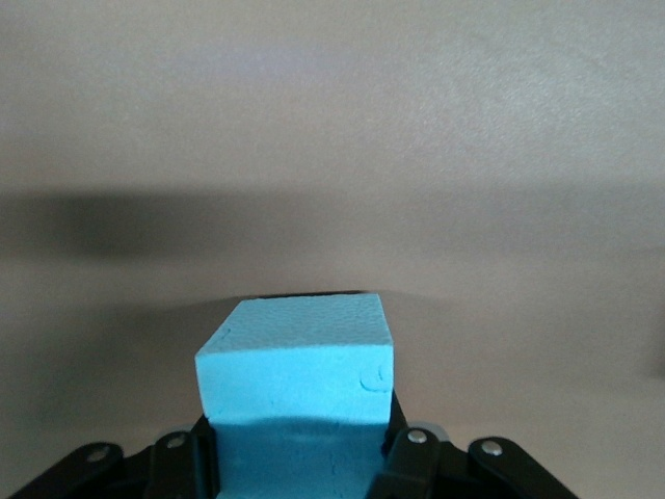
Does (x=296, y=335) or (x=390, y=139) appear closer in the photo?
(x=296, y=335)

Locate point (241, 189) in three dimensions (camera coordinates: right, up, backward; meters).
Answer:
(-0.039, 0.026, -0.169)

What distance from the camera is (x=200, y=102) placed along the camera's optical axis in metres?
0.162

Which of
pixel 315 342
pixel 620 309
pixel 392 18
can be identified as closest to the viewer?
pixel 315 342

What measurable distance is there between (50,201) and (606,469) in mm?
289

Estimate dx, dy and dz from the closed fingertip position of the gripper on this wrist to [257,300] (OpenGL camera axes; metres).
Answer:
(-0.021, 0.039, -0.001)

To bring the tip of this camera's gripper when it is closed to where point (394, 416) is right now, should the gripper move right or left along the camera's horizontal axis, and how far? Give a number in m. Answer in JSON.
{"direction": "right", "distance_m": 0.030}

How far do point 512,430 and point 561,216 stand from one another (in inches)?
4.15

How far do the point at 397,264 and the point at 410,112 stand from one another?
63 millimetres

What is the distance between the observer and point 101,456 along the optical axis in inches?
4.10

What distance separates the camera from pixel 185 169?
167 mm

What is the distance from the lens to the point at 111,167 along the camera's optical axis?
168 mm

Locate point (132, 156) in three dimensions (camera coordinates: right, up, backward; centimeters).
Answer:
(-8.4, 3.9, -16.7)

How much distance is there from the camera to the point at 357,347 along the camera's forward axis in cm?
11.0

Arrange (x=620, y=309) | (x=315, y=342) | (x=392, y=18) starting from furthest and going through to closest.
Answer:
1. (x=620, y=309)
2. (x=392, y=18)
3. (x=315, y=342)

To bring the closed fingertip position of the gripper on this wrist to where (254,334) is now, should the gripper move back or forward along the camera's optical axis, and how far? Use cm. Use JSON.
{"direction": "back", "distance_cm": 3.9}

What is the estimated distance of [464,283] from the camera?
6.99 inches

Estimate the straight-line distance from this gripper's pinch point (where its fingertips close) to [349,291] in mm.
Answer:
48

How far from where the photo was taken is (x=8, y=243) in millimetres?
175

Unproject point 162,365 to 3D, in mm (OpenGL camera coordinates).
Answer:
(-80, -53, -187)

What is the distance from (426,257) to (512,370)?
70 mm

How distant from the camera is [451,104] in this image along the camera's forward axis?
0.161m

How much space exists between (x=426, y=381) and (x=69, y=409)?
172 millimetres

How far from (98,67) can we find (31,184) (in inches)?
2.27

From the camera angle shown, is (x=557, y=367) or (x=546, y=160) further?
(x=557, y=367)

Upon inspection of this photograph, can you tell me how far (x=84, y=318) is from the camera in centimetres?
18.2

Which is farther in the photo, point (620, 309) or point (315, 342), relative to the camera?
point (620, 309)
